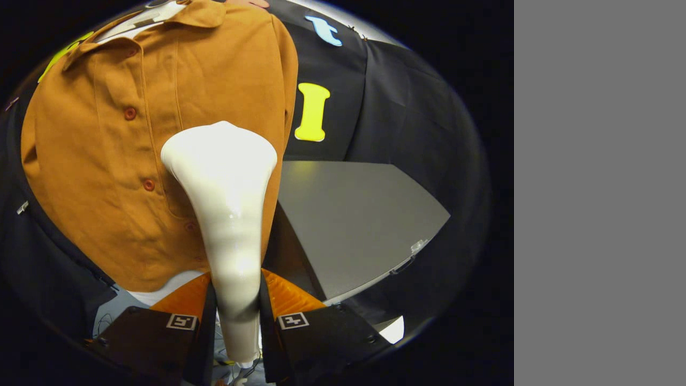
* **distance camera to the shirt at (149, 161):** 0.161 m
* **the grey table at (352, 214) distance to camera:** 0.246 m
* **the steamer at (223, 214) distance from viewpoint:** 0.117 m
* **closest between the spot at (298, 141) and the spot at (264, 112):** the spot at (264, 112)
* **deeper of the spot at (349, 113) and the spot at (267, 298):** the spot at (349, 113)
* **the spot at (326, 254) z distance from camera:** 0.179 m
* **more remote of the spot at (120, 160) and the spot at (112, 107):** the spot at (120, 160)
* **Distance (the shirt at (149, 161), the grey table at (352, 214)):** 0.291 m
